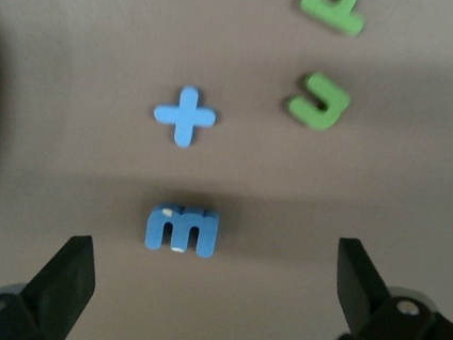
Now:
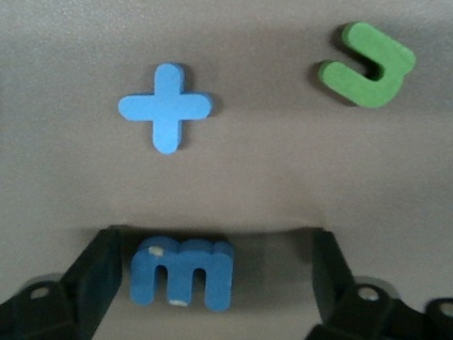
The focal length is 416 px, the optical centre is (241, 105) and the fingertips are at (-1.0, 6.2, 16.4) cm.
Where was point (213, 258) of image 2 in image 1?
[205, 220]
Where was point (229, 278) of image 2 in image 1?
[214, 235]
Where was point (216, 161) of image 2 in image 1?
[214, 155]
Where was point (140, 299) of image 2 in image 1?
[151, 245]
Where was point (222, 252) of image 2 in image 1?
[211, 217]
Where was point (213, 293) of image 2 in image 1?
[202, 244]
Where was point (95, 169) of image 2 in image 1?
[132, 152]
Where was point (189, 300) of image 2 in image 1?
[185, 248]
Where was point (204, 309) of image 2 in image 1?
[195, 255]
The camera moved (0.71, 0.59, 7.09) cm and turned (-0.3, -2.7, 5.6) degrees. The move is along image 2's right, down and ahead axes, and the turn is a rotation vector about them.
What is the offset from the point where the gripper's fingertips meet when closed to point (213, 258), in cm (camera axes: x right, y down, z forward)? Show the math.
In image 1: (205, 220)
Lens distortion: small
Without the rotation = (205, 220) rotated by (0.3, 2.7, -5.6) degrees = (236, 219)
Disparity in y = 219 − 258 = -39 px
Pixels from centre = 219 − 105 = 114 px
Depth = (focal length × move down − pixels from centre × move ahead) ÷ disparity = (416 × 0.59 − 114 × 7.09) ÷ (-39) = (245.44 − 808.26) ÷ (-39) = -562.82 ÷ (-39) = 14.4 cm
Right of the camera = (x − centre x) × depth ÷ focal length = (213 − 241) × 14.4 ÷ 416 = -1.0 cm
Down from the camera = (y − centre y) × depth ÷ focal length = (258 − 105) × 14.4 ÷ 416 = 5.3 cm
From the fingertips = (right, down, depth) − fingertips = (-1.0, 5.3, 14.4) − (-1.0, 6.2, 16.4) = (0.0, -0.9, -2.0) cm
Would closing now pinch that exact spot? maybe
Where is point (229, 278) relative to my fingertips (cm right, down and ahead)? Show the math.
In image 1: (214, 235)
Lens distortion: small
Without the rotation = (214, 235) rotated by (0.3, 2.7, -5.6) degrees = (246, 234)
Disparity in y = 234 − 278 = -44 px
Pixels from centre = 234 − 105 = 129 px
Depth = (focal length × move down − pixels from centre × move ahead) ÷ disparity = (416 × 0.59 − 129 × 7.09) ÷ (-44) = (245.44 − 914.61) ÷ (-44) = -669.17 ÷ (-44) = 15.2 cm
Right of the camera = (x − centre x) × depth ÷ focal length = (229 − 241) × 15.2 ÷ 416 = -0.4 cm
Down from the camera = (y − centre y) × depth ÷ focal length = (278 − 105) × 15.2 ÷ 416 = 6.3 cm
From the fingertips = (right, down, depth) − fingertips = (-0.4, 6.3, 15.2) − (-1.0, 6.2, 16.4) = (0.6, 0.1, -1.2) cm
Would closing now pinch that exact spot? yes
